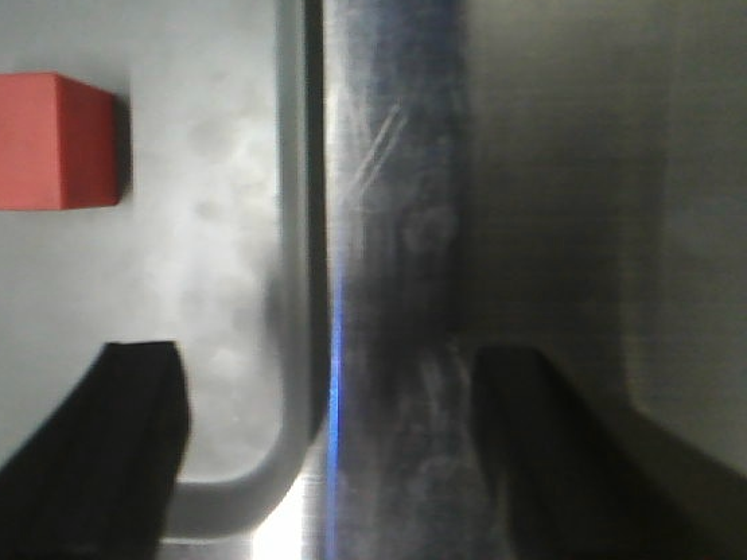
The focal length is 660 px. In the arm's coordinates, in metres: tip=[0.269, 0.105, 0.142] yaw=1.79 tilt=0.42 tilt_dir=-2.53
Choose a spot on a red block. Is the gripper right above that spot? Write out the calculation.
Red block: pixel (22, 142)
Going straight down, the gripper lands at: (357, 318)
Gap right in the picture ~ -0.083 m
Gap up in the picture ~ 0.047 m
Picture right, in the arm's axes = (cos(yaw), sin(yaw)) = (cos(1.79), sin(1.79)) = (-0.217, 0.976)
Picture up, in the arm's axes = (-sin(yaw), cos(yaw)) = (-0.976, -0.217)
Move = gap right * picture right + gap up * picture up = -0.083 * (-0.217, 0.976) + 0.047 * (-0.976, -0.217) = (-0.028, -0.091) m
Target = tip + move = (0.269, 0.105) + (-0.028, -0.091) = (0.241, 0.014) m
Length of the move = sqrt((-0.028)**2 + (-0.091)**2) = 0.095 m
Lined up (within 0.02 m)? 0.095 >= 0.02, so no
